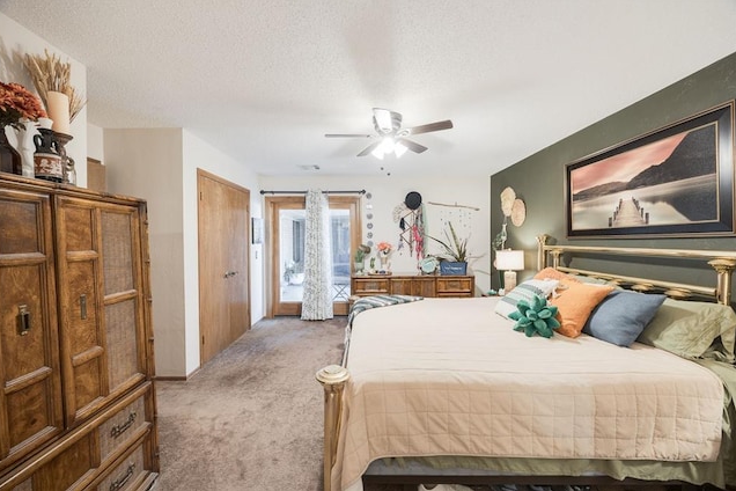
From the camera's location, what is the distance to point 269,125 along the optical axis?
8.82 feet

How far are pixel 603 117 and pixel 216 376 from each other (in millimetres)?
4335

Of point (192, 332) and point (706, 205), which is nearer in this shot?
point (706, 205)

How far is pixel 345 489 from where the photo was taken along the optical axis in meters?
1.32

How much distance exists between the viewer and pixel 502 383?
1.37 metres

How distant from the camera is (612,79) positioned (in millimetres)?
1920

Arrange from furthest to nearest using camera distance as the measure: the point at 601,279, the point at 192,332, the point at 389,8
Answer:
the point at 192,332
the point at 601,279
the point at 389,8

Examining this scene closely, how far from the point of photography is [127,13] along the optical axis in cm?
136

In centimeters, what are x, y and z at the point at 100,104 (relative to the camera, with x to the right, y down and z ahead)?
(-213, -112, 228)

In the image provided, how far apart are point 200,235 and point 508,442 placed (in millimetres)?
3168

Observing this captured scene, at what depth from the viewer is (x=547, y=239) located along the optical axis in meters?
3.31

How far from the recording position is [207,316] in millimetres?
3205

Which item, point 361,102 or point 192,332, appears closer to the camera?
point 361,102

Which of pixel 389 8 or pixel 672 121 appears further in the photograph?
pixel 672 121

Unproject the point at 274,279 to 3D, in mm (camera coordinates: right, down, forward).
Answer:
(-1611, 589, 4979)

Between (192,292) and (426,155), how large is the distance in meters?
3.12

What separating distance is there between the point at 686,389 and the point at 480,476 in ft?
3.44

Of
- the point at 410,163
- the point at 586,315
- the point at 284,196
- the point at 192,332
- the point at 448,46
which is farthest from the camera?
the point at 284,196

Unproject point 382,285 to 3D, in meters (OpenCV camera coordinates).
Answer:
(0.22, 0.62, 4.48)

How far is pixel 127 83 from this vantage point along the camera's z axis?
198cm

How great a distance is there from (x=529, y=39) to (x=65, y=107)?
244 centimetres

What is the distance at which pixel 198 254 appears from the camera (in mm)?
3047

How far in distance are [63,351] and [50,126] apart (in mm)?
1001
